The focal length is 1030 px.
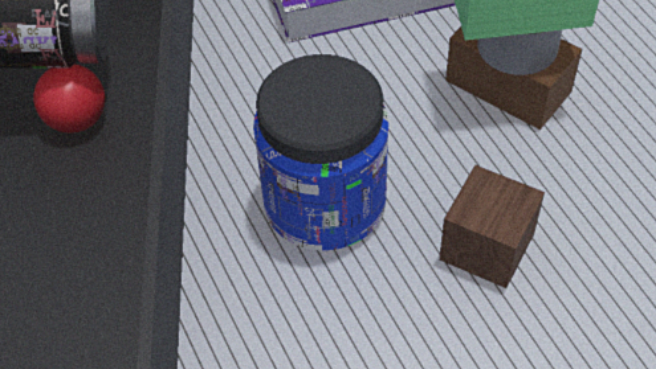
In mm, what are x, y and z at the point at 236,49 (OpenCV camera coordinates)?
(-61, -90, 689)

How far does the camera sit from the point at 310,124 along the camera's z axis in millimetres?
523

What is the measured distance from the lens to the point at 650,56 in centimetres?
67.5

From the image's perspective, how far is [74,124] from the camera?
2.046 feet

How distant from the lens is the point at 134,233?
0.599m

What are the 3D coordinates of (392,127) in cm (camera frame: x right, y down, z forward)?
(4.1, -3.6, 64.5)

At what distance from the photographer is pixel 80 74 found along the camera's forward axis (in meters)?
0.621

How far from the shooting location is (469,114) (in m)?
0.650

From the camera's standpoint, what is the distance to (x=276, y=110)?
53.0 cm

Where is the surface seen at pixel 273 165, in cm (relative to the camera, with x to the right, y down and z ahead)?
(-2.8, -1.0, 53.7)

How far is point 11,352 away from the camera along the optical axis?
55.4 cm

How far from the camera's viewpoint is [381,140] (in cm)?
54.0
